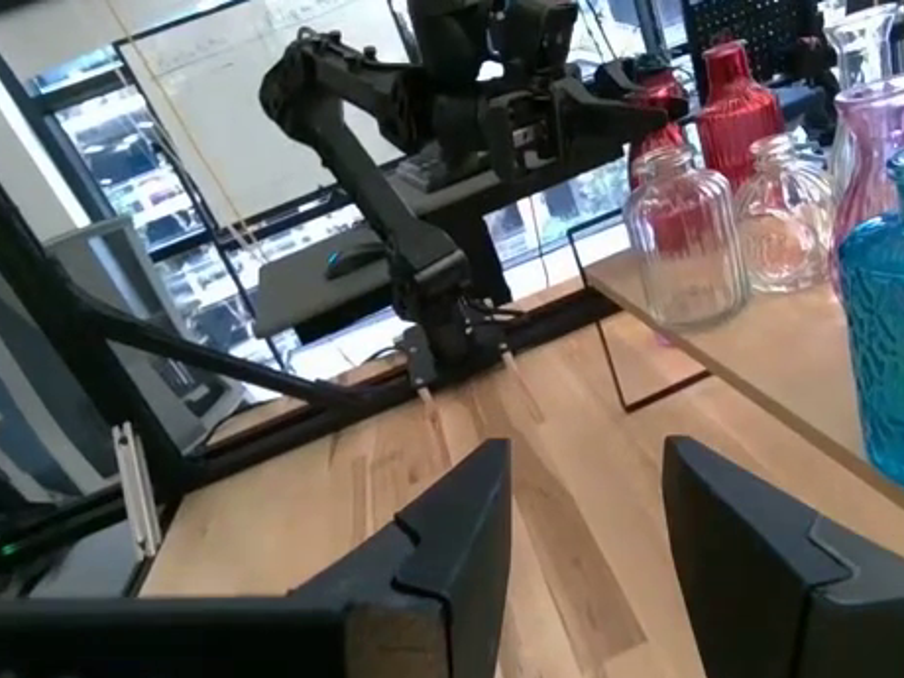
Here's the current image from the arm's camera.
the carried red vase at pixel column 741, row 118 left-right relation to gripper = right
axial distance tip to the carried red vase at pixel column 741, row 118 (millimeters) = 376
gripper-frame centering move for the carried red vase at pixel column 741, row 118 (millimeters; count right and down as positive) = 135, -54
